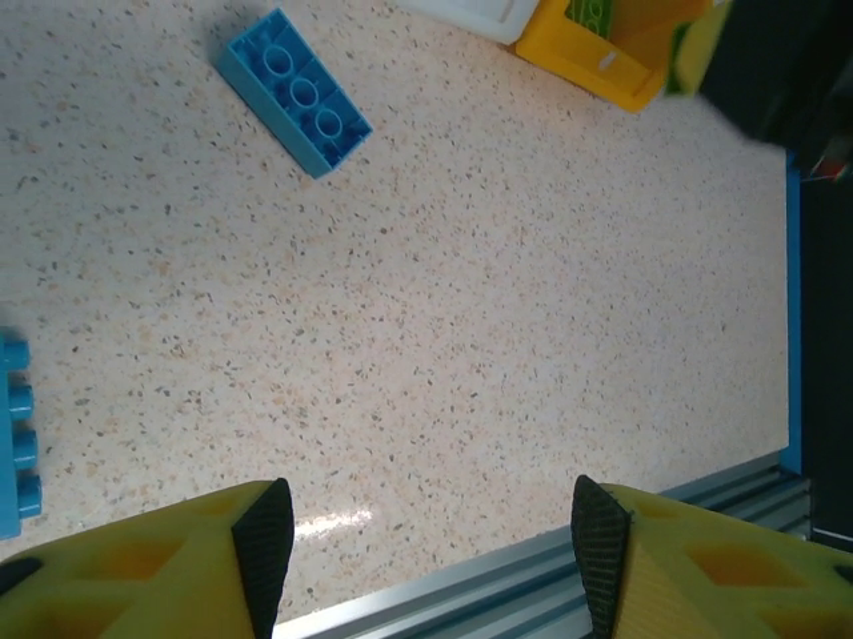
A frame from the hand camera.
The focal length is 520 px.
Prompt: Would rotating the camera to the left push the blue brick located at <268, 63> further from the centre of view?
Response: No.

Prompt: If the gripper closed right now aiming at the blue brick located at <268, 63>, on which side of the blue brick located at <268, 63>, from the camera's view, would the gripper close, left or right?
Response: Right.

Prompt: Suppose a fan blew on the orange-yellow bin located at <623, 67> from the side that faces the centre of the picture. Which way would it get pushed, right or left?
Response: Right.

